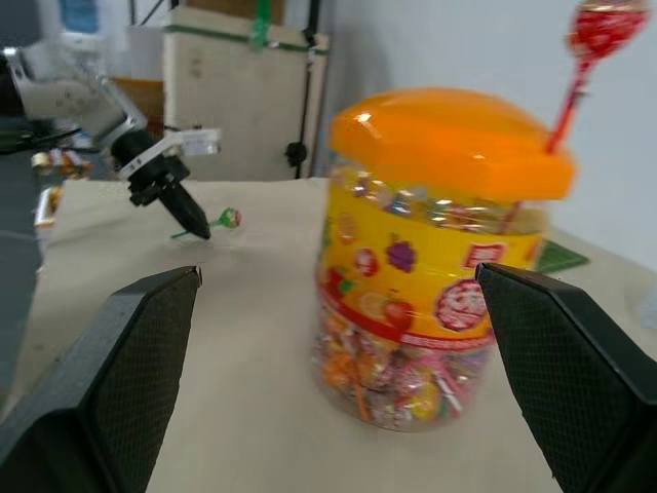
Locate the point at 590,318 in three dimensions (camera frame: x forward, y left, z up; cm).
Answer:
(6.8, -4.5, -1.2)

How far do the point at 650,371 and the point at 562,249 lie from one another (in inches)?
25.80

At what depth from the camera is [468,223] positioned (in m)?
0.210

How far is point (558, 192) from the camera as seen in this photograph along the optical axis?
0.222 m

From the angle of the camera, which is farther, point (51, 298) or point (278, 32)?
point (278, 32)

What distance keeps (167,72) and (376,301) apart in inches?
39.08

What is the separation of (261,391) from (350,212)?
0.158 metres

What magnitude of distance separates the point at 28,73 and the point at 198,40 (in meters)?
0.716

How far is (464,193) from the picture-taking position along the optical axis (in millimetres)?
204

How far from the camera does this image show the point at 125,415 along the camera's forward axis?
6.3 cm

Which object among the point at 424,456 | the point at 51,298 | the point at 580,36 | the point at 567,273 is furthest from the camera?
the point at 567,273

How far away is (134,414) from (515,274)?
0.257 feet

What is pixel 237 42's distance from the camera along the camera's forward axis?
3.318 ft

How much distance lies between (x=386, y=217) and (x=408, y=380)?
0.109 metres

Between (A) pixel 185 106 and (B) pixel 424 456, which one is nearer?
(B) pixel 424 456

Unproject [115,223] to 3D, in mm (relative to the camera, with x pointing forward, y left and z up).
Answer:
(495, 253, 27)

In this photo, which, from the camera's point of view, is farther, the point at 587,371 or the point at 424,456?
the point at 424,456

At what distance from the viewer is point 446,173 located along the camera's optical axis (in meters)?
0.203

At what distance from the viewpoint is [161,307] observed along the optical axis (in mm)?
77

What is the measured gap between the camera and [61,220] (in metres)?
0.489

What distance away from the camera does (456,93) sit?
0.827 ft

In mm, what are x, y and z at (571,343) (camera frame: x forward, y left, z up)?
(66, -41, -16)

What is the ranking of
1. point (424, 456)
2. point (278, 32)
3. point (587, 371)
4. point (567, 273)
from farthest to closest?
point (278, 32)
point (567, 273)
point (424, 456)
point (587, 371)
